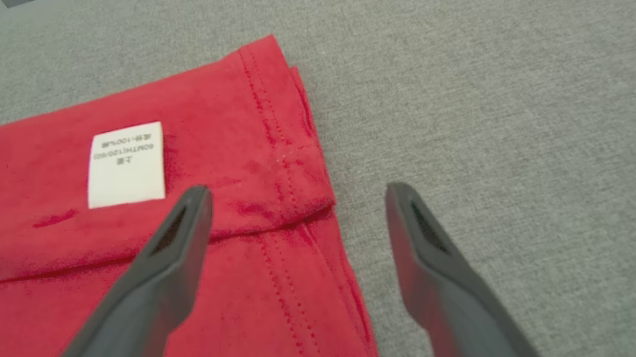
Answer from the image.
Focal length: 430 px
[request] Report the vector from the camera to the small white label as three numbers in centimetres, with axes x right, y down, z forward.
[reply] (-5.6, 0.0, 15.5)
